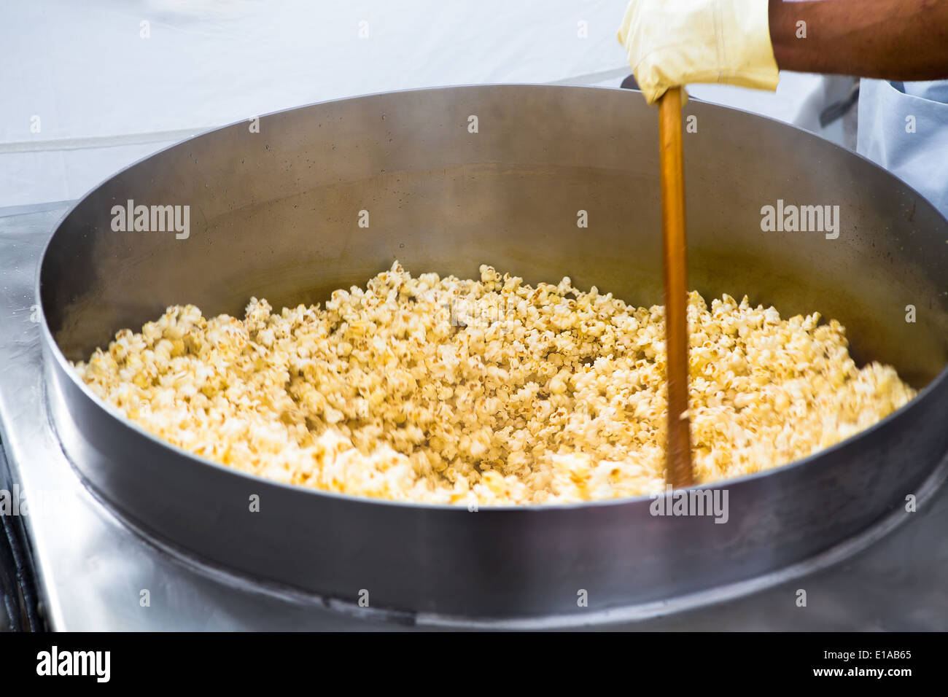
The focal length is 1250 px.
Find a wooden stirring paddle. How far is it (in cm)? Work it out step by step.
Pixel: (675, 286)
Edge pixels: (669, 90), (681, 485)
Span in pixels = √((681 - 669)² + (485 - 90)²) = 395 px
True span ≈ 41.0 cm
Depth = focal length · true span / span in pixels = 1250 · 41.0 / 395 = 129.7 cm
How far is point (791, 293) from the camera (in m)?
1.626
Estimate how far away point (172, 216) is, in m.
1.532
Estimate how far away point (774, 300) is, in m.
1.652
